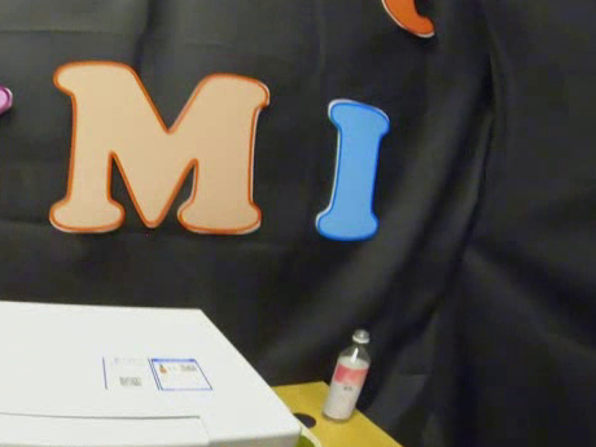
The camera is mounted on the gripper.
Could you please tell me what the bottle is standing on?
The bottle is standing on a yellow surface.
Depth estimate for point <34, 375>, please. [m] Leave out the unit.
0.24
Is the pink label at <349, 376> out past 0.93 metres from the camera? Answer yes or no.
No
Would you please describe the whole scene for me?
Large, colourful cut-out letters, including an M and an I, are displayed against a dark cloth backdrop. In front of it, a white boxy object with stickers on top is at the lower left, and a clear bottle with a pink and white label stands on a yellow surface nearby.
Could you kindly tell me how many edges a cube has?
A cube has twelve edges.
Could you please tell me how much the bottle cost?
I can't tell from the photo.
